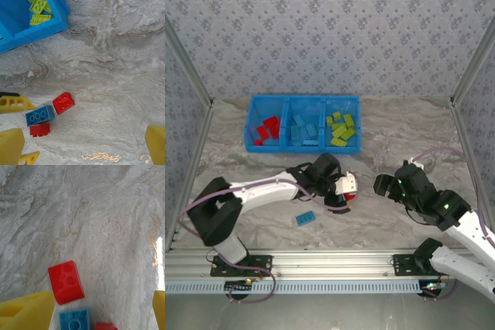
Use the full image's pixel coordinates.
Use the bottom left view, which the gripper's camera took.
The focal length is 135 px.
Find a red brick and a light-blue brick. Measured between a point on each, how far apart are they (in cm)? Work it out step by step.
Red brick: pixel (66, 281), depth ≈ 15.9 cm
Light-blue brick: pixel (74, 319), depth ≈ 14.4 cm
Difference across the image ≈ 3.9 cm
Depth difference = 15.9 - 14.4 = 1.5 cm
Total distance = sqrt(difference across the image^2 + depth difference^2) = sqrt(3.9^2 + 1.5^2) = 4.2 cm
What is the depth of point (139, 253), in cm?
18.6
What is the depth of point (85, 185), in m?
0.22
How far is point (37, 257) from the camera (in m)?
0.19
